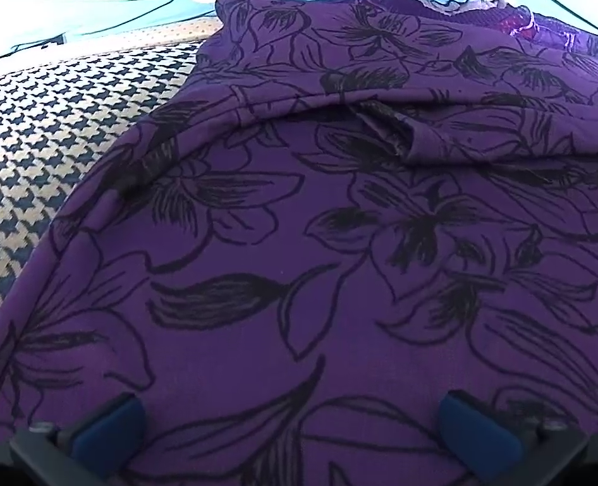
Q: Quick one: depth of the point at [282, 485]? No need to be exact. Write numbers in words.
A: five inches
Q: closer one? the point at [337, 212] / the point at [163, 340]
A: the point at [163, 340]
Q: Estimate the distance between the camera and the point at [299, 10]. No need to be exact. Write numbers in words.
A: thirteen inches
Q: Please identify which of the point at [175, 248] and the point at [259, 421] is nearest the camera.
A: the point at [259, 421]
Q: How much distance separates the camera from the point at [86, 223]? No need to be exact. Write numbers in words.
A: eight inches
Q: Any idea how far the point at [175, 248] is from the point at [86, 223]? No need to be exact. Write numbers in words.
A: two inches
